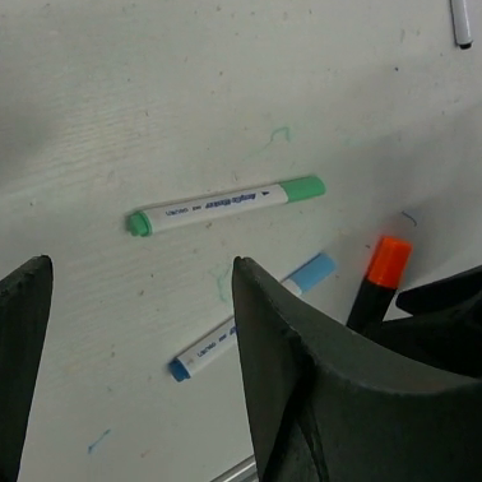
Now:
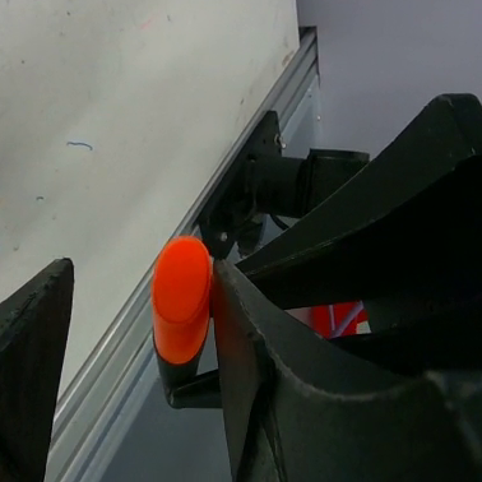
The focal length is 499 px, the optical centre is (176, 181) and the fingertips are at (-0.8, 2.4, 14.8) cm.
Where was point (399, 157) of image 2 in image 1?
out of view
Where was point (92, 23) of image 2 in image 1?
[455, 125]
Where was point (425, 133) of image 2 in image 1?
out of view
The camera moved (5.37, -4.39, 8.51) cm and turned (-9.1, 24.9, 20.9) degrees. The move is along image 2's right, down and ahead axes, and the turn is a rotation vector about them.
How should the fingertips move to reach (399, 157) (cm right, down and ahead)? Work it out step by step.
In image 1: out of view, so can't triangulate
Estimated depth ≈ 13.9 cm
Right of the camera = (x - centre x) · depth / focal length = (399 - 176) · 13.9 / 499 = 6.2 cm
Down from the camera = (y - centre y) · depth / focal length = (157 - 181) · 13.9 / 499 = -0.7 cm
From the fingertips = (right, down, depth) - fingertips = (6.2, -0.7, 13.9) - (-0.8, 2.4, 14.8) = (7.0, -3.1, -0.9) cm
Would the fingertips close on that exact spot? no
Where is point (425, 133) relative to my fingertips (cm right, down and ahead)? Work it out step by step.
In image 1: out of view, so can't triangulate
Estimated depth ≈ 13.3 cm
Right of the camera = (x - centre x) · depth / focal length = (425 - 176) · 13.3 / 499 = 6.6 cm
Down from the camera = (y - centre y) · depth / focal length = (133 - 181) · 13.3 / 499 = -1.3 cm
From the fingertips = (right, down, depth) - fingertips = (6.6, -1.3, 13.3) - (-0.8, 2.4, 14.8) = (7.4, -3.7, -1.5) cm
Would the fingertips close on that exact spot? no
